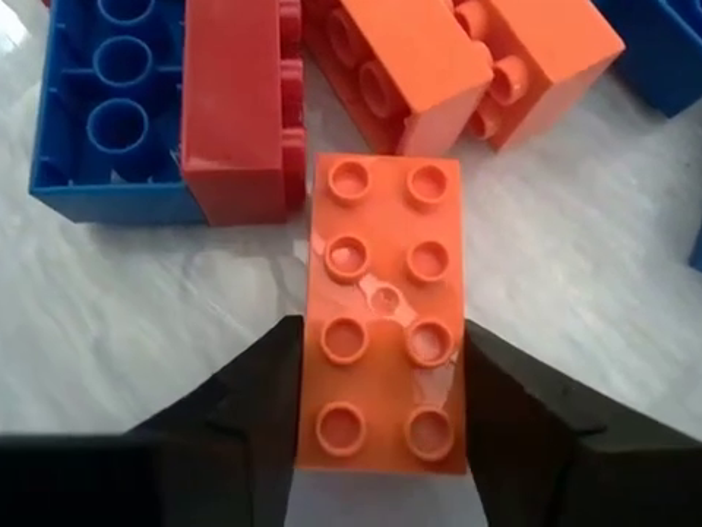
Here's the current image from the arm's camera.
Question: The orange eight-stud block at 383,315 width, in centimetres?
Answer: around 3.0 cm

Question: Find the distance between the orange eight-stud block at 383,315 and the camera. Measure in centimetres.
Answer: around 9.3 cm

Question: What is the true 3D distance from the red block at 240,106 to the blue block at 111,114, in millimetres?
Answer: around 32 mm

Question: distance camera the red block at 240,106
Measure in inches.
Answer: around 3.5 in

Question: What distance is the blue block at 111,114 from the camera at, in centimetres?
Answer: around 10.0 cm

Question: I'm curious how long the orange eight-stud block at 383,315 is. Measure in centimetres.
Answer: around 6.2 cm

